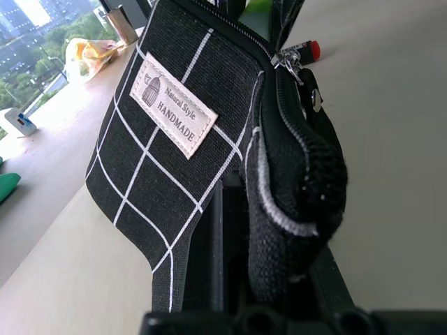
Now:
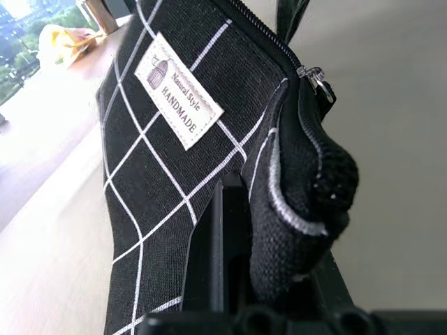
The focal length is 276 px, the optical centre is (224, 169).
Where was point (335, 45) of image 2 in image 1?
[355, 66]
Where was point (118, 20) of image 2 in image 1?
[137, 30]
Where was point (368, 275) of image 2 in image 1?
[391, 289]
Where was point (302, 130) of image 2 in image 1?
on the gripper
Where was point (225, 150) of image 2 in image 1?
moved
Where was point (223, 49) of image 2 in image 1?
moved
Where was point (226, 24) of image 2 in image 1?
moved
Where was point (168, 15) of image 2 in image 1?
moved
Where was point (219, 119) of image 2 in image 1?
moved
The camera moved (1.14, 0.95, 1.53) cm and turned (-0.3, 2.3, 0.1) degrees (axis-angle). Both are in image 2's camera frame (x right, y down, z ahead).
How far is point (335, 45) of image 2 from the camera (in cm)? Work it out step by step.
Match in image 1: (355, 66)
Lens distortion: small
Without the rotation = (355, 66) rotated by (0.3, -2.3, -0.1) degrees = (342, 66)
Shift in y = 66 − 45 = 21 px
Pixels from centre = 66 − 169 = -103 px
Depth = (focal length × move down − pixels from centre × move ahead) ÷ shift = (276 × 0.95 − (-103) × 1.53) ÷ 21 = (262.2 − (-157.59)) ÷ 21 = 419.79 ÷ 21 = 20.0 cm
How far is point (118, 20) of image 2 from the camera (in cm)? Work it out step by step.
Match in image 1: (137, 30)
Lens distortion: small
Without the rotation = (137, 30) rotated by (0.3, -2.3, -0.1) degrees = (124, 26)
Shift in x = 124 − 118 = 6 px, too small to triangulate
Estimated depth ≈ 67.4 cm
